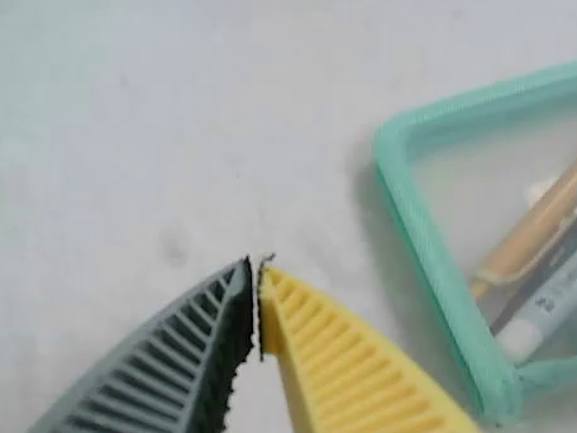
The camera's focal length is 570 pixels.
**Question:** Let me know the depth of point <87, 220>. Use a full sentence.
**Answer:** Looking through the camera, point <87, 220> is about 285 millimeters away.

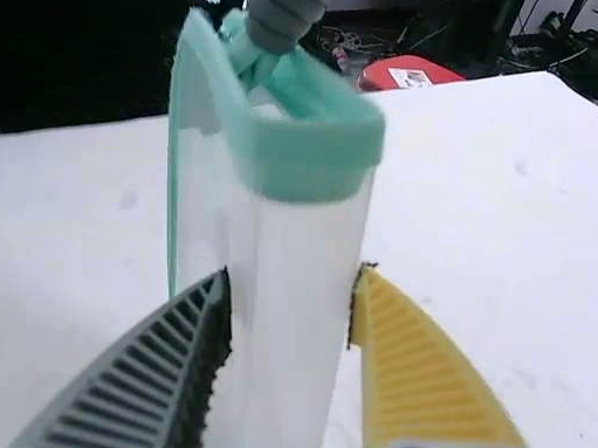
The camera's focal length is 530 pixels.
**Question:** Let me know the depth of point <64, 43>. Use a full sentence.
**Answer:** Looking through the camera, point <64, 43> is about 557 millimeters away.

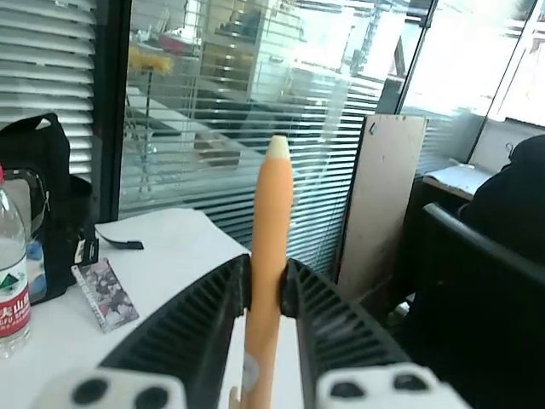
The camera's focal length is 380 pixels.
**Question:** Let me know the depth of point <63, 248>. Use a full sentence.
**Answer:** Looking through the camera, point <63, 248> is about 496 millimeters away.

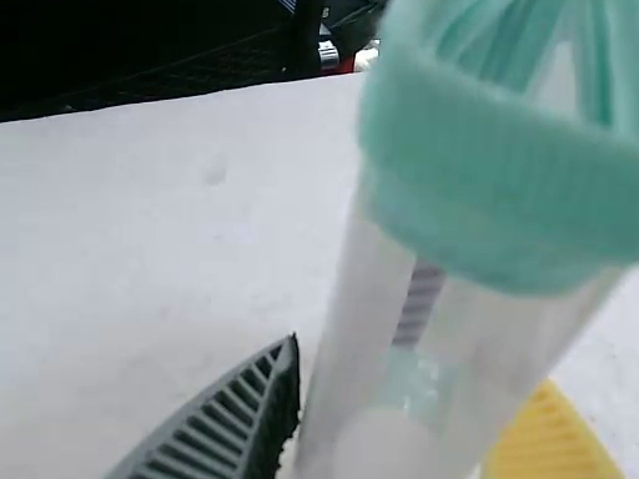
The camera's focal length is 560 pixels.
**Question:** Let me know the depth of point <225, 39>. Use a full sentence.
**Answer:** Looking through the camera, point <225, 39> is about 626 millimeters away.

